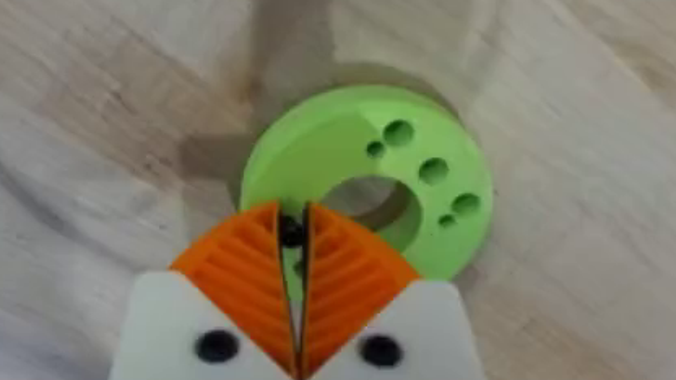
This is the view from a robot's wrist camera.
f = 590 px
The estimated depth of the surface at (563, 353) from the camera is 28.4 cm.
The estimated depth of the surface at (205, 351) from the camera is 13.6 cm.
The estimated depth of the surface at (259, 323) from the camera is 15.3 cm.
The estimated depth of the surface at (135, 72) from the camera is 19.3 cm.
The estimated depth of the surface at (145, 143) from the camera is 20.7 cm.
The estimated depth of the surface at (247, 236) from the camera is 17.8 cm.
